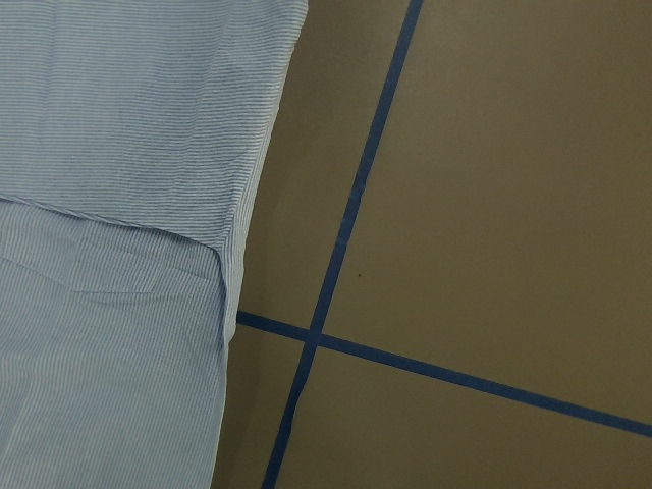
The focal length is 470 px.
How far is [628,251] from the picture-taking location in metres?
0.390

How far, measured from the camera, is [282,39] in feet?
1.100

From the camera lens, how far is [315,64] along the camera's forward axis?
1.209 feet

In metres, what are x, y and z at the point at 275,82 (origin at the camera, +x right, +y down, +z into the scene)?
(-0.037, -0.116, 0.340)

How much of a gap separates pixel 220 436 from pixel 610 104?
413mm

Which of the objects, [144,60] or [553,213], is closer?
[144,60]

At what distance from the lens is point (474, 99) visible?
38.0 cm

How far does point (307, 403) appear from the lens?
0.365 metres

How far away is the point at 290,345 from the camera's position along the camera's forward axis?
0.364m

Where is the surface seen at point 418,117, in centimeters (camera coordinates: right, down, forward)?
(7.3, -10.0, 37.6)

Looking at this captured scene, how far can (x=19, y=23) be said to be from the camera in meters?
0.346

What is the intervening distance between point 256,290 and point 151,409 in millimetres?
116

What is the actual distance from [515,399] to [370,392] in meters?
0.119

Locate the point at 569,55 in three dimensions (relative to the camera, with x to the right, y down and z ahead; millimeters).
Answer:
(201, -155, 388)

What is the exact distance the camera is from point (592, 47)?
39.0 centimetres

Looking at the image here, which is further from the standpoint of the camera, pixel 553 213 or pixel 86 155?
pixel 553 213

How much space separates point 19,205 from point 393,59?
0.302 m

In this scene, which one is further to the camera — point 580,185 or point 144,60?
point 580,185

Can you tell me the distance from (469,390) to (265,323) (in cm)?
17.1

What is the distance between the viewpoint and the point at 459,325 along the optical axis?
377 mm

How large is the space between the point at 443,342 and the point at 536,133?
0.611 feet
